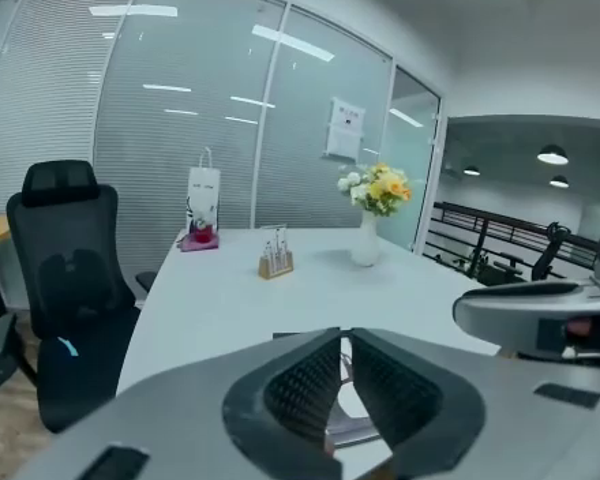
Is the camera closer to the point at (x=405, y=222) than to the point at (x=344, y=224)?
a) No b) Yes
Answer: a
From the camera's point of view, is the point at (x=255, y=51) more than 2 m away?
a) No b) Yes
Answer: a
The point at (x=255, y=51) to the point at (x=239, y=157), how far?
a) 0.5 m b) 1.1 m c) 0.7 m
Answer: c
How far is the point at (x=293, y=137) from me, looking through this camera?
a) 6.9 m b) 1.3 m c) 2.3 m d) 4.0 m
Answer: b
